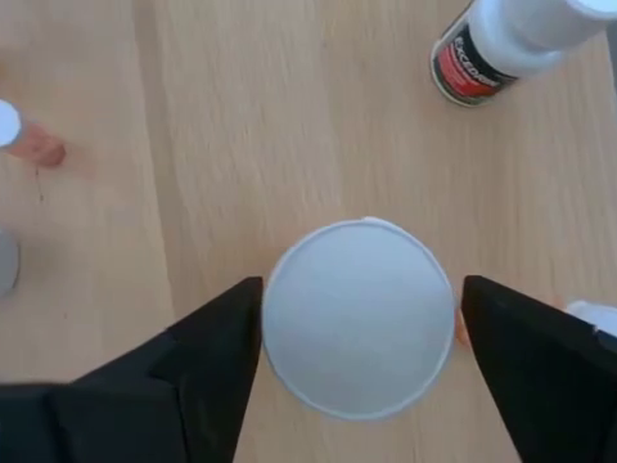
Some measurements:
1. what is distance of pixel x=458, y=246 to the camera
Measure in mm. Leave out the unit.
169
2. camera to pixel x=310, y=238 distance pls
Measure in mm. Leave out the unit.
94
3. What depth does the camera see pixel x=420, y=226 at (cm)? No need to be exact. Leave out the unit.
17
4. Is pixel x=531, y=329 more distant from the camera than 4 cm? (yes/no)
Yes.
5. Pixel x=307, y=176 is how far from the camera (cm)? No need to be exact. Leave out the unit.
16
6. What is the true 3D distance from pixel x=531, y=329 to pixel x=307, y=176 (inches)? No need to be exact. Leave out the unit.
4
